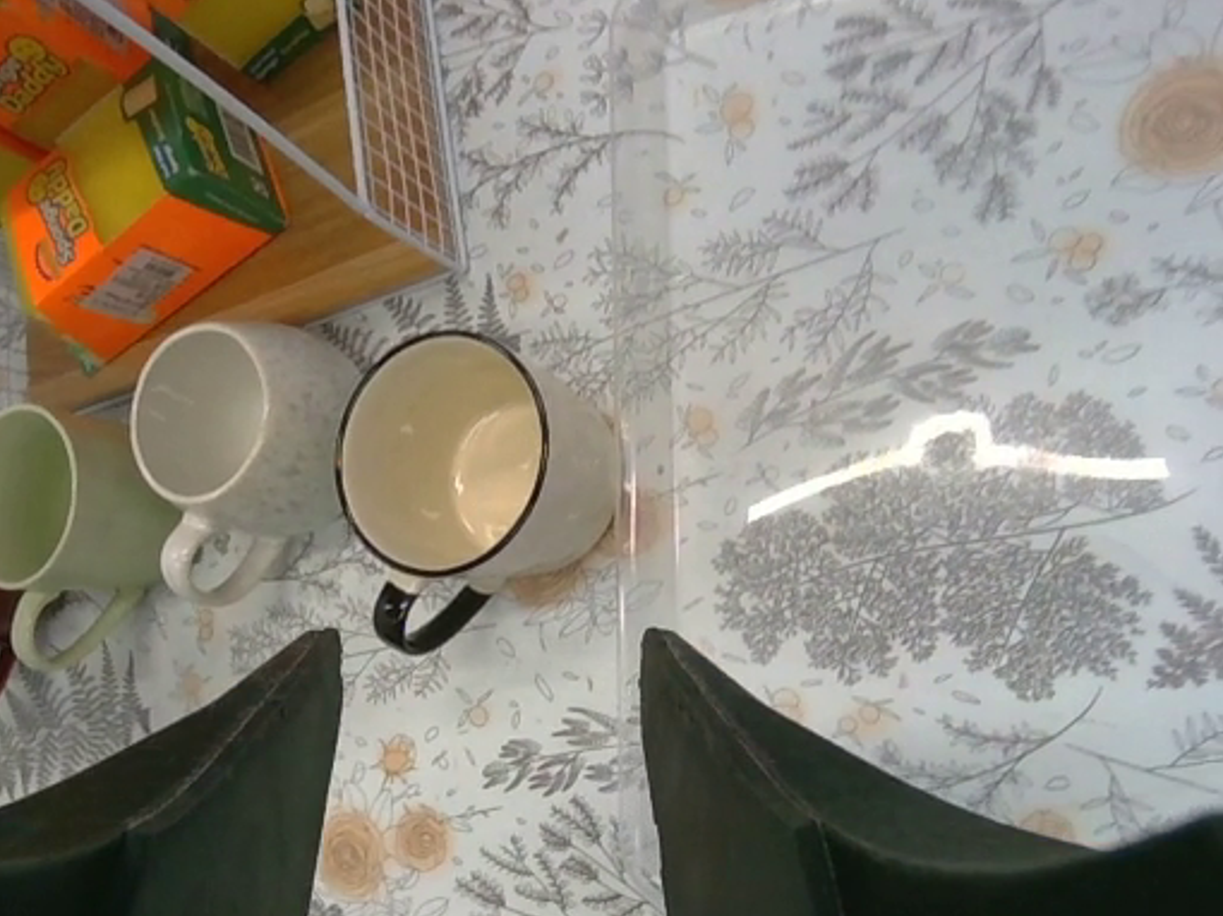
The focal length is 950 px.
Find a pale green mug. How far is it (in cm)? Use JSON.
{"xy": [29, 485], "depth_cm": 48.8}
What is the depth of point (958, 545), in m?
0.34
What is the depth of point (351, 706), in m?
0.45
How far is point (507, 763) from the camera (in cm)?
41.0
